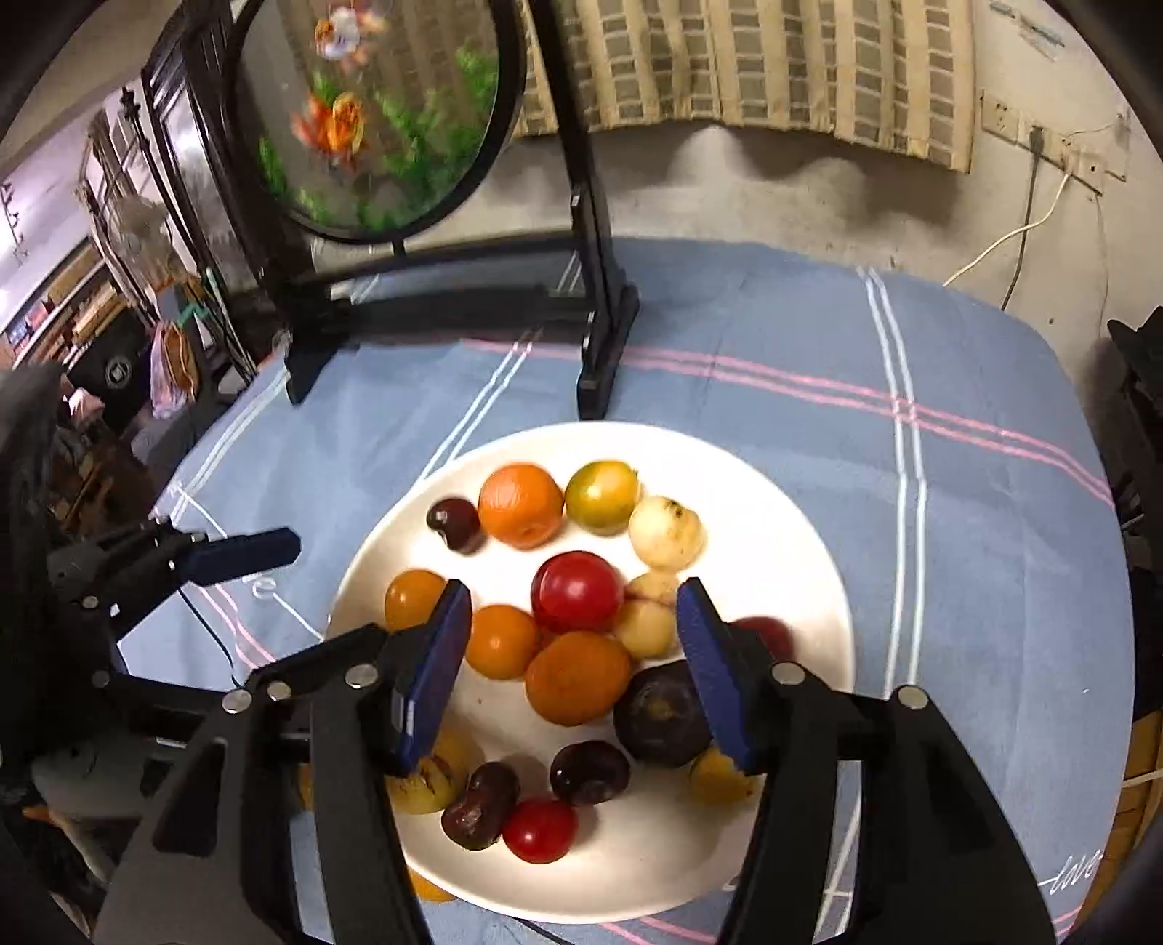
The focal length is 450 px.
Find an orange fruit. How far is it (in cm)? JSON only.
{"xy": [518, 507], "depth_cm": 22.4}
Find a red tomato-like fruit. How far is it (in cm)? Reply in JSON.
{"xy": [575, 592], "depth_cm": 19.0}
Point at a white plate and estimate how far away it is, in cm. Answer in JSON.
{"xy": [648, 851], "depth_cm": 13.5}
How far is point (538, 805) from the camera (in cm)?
14.1
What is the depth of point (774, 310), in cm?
32.6
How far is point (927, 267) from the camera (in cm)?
62.7
